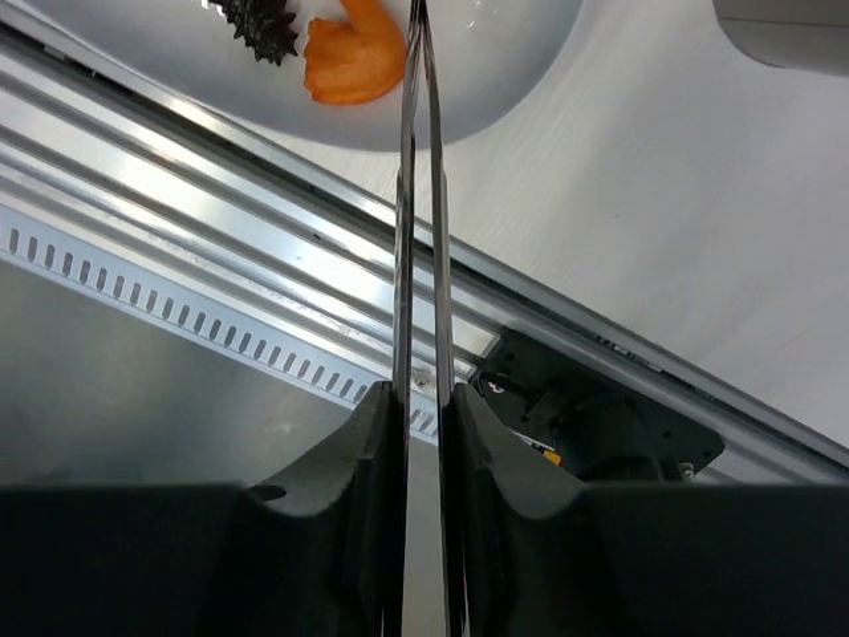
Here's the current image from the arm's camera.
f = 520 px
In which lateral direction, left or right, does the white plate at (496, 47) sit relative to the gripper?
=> right
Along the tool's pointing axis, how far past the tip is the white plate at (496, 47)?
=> ~0.180 m
